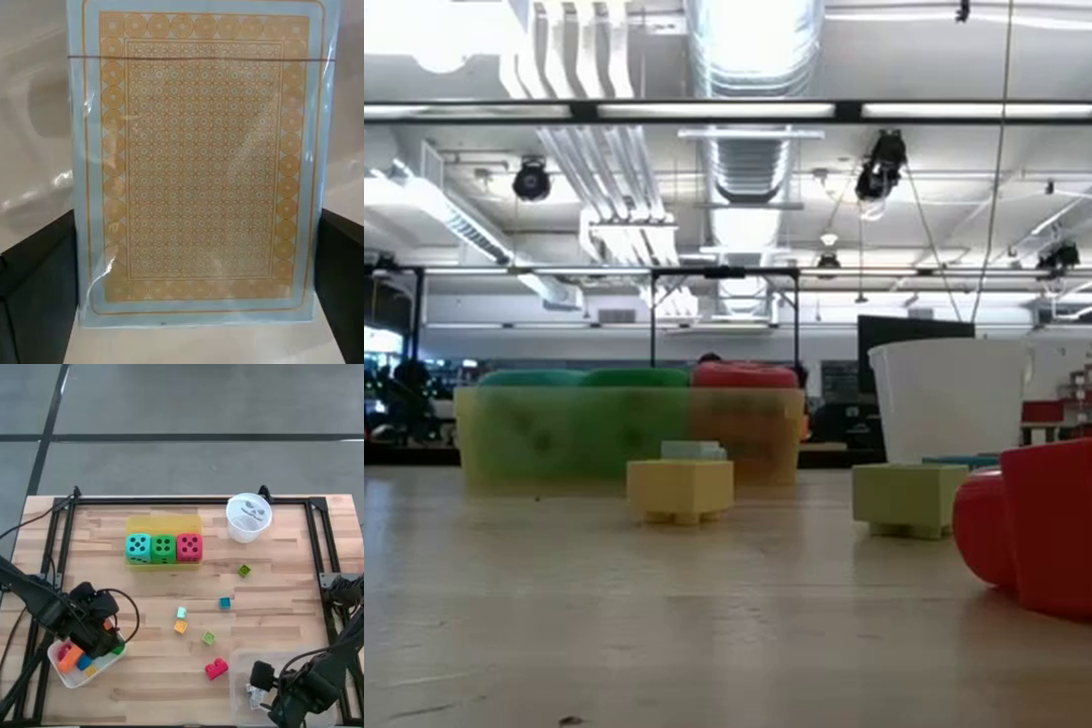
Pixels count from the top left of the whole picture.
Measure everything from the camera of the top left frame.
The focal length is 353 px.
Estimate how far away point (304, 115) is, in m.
0.089
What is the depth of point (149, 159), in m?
0.088
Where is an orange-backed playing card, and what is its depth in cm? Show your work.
Position in the image: (201, 147)
Edges: (74, 150), (326, 150)
Size in pixels = 326 - 74 = 252 px
True size ≈ 6.4 cm
Depth = focal length × true size / size in pixels = 353 × 6.4 / 252 = 9.0 cm
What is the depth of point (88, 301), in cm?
9.1
